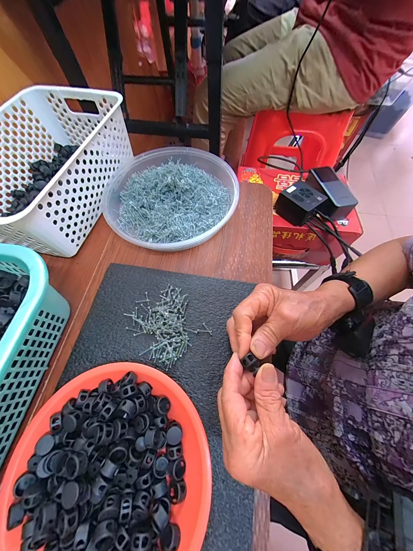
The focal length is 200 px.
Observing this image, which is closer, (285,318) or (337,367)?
(285,318)

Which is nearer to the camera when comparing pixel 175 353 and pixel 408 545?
pixel 408 545

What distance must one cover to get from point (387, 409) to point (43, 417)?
361 millimetres

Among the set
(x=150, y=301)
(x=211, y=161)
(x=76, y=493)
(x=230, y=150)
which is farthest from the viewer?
(x=230, y=150)

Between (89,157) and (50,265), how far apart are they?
19.0 centimetres

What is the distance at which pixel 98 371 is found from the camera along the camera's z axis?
231mm

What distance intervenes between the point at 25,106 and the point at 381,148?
1.758m

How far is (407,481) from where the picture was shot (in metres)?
0.171

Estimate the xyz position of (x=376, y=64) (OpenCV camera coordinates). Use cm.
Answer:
(40.3, -49.9, 47.1)

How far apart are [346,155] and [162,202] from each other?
4.128 ft

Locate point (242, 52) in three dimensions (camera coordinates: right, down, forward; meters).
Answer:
(0.122, -0.762, 0.679)

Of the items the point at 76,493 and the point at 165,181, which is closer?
the point at 76,493

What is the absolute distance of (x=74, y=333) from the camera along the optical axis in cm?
28.5

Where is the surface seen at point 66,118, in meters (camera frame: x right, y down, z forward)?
(-0.288, -0.322, 0.409)

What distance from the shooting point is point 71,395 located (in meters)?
0.227

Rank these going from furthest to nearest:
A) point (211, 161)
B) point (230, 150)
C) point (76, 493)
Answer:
1. point (230, 150)
2. point (211, 161)
3. point (76, 493)

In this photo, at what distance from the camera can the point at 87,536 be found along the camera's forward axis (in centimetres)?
16.8

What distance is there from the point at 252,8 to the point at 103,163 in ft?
3.519

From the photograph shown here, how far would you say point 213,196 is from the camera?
0.365 metres

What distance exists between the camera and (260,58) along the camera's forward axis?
522 millimetres

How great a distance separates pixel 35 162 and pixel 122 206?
0.217m

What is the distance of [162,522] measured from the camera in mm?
175

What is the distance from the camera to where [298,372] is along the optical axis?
333mm
